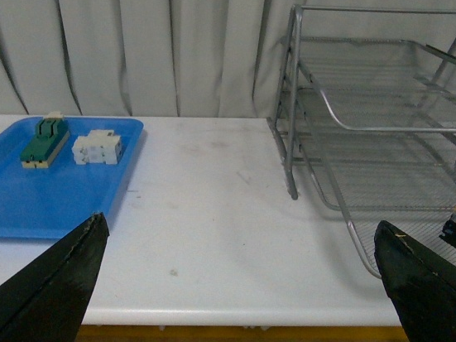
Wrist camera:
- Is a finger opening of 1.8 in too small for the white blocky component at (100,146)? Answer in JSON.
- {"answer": true}
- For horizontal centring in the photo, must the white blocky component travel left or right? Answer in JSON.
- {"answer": "right"}
